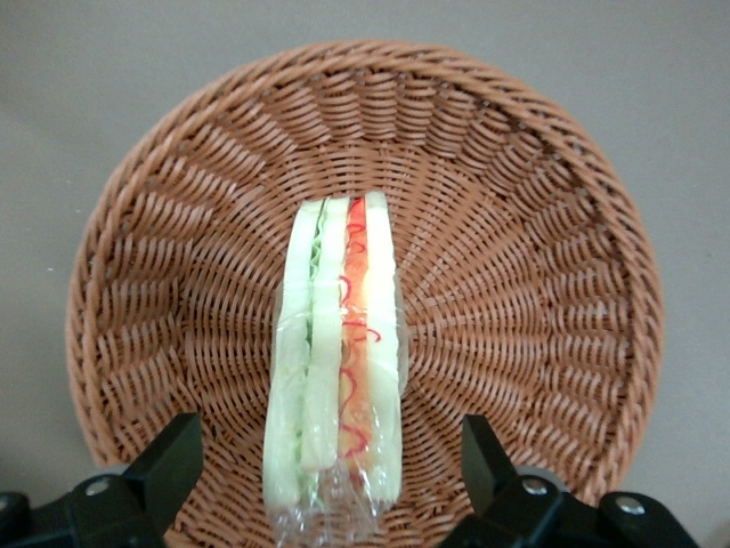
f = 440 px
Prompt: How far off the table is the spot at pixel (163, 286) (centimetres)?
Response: 2.1 cm.

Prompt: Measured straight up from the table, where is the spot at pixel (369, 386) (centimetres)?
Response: 10.8 cm.

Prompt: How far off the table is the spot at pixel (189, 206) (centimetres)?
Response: 2.6 cm.

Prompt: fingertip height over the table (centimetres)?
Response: 10.8 cm.

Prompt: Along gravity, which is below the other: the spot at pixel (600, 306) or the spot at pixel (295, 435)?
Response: The spot at pixel (600, 306).

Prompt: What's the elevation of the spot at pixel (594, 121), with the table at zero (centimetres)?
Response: 0.0 cm.

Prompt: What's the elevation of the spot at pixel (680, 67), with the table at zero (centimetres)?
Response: 0.0 cm.

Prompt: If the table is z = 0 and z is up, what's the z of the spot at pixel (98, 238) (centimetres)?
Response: 5.1 cm.

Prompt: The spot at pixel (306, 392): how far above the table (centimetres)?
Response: 10.9 cm.

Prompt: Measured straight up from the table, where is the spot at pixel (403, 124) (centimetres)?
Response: 2.7 cm.

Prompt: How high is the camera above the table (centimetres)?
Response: 26.7 cm.

